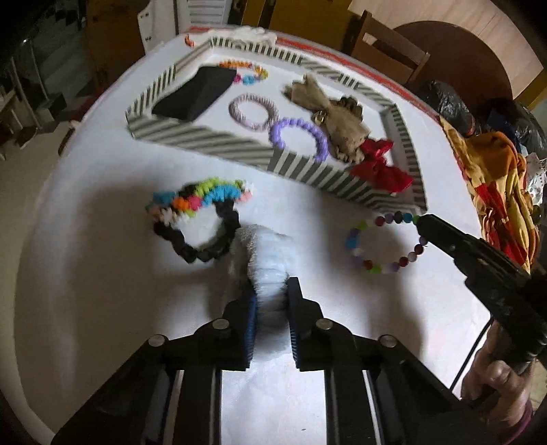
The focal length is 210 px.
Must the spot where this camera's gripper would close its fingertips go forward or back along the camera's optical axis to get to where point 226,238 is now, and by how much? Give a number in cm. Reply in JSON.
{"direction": "forward", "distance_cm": 2.4}

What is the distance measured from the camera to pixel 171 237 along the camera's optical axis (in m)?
0.146

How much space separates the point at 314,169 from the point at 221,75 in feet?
0.525

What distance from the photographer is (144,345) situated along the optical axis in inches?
2.36

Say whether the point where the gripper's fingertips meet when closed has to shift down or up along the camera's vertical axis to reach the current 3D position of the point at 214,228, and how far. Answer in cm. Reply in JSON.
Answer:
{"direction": "up", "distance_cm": 3.6}

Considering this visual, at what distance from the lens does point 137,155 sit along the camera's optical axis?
163 millimetres

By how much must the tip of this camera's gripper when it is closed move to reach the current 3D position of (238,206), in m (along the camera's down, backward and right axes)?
(-0.054, -0.043, -0.030)

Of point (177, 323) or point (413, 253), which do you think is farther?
point (413, 253)

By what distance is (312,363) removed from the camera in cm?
6.3

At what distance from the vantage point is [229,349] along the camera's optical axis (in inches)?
2.59

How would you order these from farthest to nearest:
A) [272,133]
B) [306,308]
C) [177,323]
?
[272,133], [177,323], [306,308]

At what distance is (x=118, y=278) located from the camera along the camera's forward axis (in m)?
0.127

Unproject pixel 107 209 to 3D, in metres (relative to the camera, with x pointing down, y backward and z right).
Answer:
(-0.018, -0.140, -0.145)

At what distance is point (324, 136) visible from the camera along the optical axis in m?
0.231

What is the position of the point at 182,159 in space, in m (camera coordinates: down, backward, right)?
(-0.065, -0.174, -0.085)

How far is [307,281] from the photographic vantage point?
0.552ft

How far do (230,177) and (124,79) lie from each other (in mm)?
260

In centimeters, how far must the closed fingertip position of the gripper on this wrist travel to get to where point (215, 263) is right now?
5.1

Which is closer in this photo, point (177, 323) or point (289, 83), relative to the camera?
point (177, 323)

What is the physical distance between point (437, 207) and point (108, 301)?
433 mm

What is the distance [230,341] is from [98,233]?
0.495 feet

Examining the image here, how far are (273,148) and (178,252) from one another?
0.109 meters

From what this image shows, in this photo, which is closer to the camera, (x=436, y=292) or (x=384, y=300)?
(x=384, y=300)

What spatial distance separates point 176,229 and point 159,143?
9.4 cm

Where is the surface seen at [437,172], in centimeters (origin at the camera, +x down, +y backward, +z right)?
(-11.3, -31.1, 32.1)

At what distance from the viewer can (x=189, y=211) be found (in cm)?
15.2

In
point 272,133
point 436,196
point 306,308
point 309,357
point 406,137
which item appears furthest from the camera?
point 436,196
